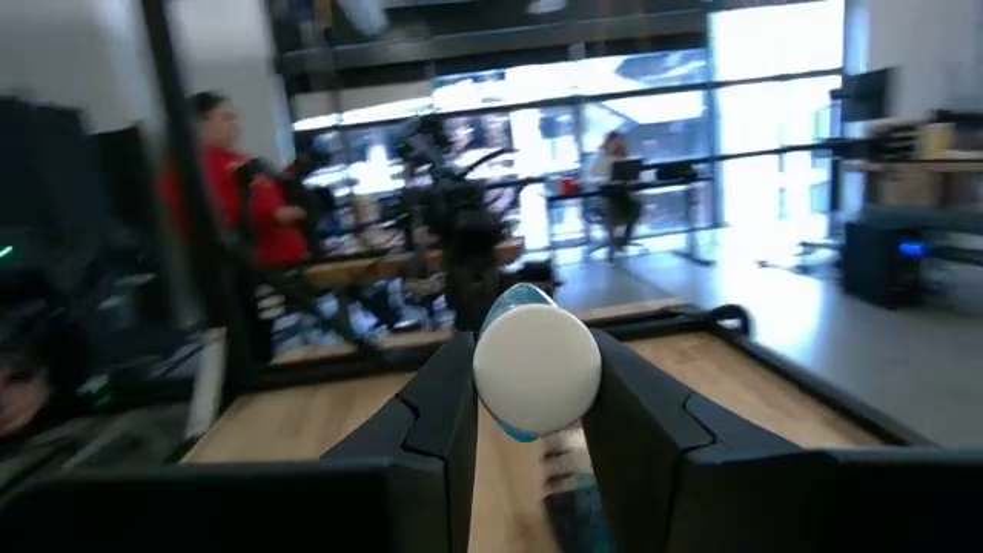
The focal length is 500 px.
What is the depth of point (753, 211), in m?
4.62
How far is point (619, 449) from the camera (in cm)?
7.9
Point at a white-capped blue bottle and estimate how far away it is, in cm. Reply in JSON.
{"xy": [538, 355], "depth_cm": 8.8}
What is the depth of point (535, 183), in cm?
444.4
